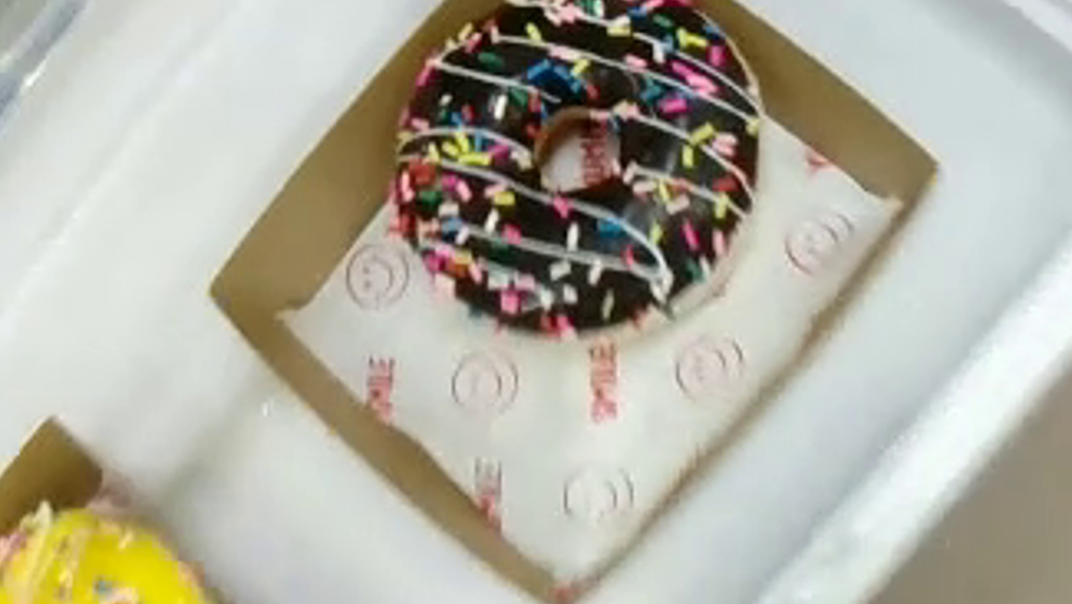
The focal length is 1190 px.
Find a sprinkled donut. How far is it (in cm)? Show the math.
Position in the image: (621, 57)
Opposite edges: (401, 140), (753, 172)
Size in the image = √((753 - 401)² + (172 - 140)²) = 353 px
Physical size ≈ 8.8 cm
Distance = focal length × physical size / size in the image = 1190 × 8.8 / 353 = 29.7 cm
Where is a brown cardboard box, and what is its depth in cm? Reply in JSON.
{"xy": [334, 189], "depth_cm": 30.6}
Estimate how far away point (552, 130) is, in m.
0.299
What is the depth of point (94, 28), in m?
0.334
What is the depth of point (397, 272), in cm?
32.0
